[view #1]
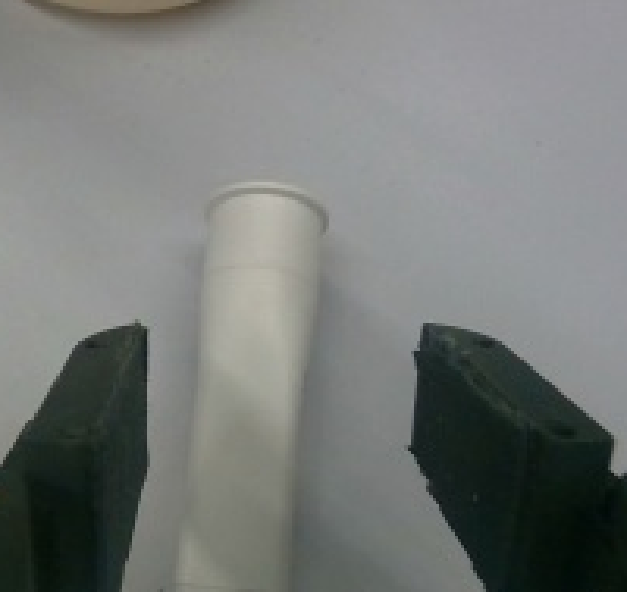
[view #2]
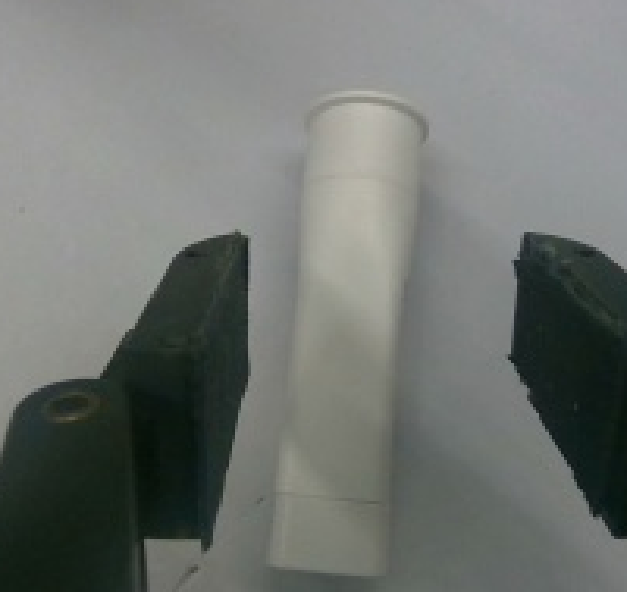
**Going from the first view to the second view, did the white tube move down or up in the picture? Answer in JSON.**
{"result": "up"}

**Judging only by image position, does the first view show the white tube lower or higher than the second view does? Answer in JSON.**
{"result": "lower"}

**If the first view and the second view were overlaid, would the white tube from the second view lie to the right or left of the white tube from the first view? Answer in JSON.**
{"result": "right"}

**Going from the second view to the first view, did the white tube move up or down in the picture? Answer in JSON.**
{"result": "down"}

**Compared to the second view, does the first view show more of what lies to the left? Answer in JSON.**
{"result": "no"}

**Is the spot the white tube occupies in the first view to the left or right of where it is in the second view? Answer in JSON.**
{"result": "left"}

